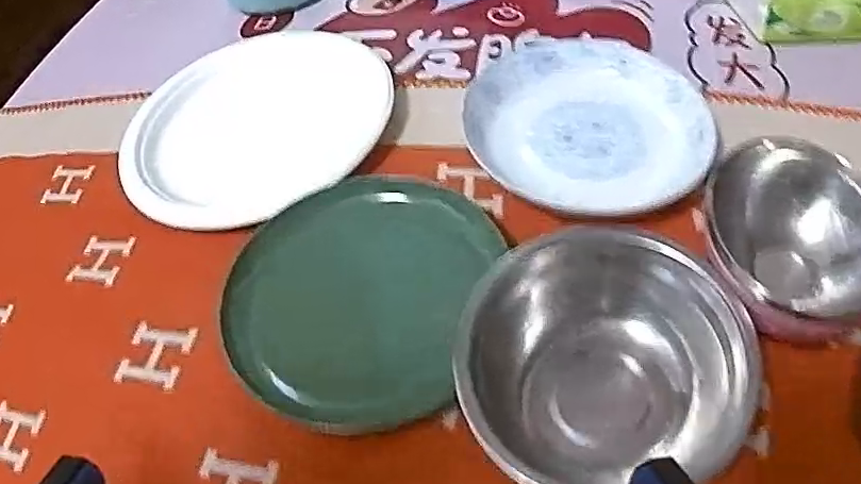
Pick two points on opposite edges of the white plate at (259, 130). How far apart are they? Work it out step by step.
Actual size ≈ 23.5 cm
Opposite edges: (125, 197), (385, 58)
Apparent size = √((385 - 125)² + (197 - 58)²) = 295 px
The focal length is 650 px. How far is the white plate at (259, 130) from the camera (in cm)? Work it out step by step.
Depth = focal length × actual size / apparent size = 650 × 23.5 / 295 = 51.8 cm
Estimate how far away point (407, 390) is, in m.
0.35
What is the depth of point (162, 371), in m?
0.40
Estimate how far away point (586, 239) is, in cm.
33.3
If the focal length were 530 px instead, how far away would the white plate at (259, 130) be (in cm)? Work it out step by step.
Depth = focal length × actual size / apparent size = 530 × 23.5 / 295 = 42.2 cm
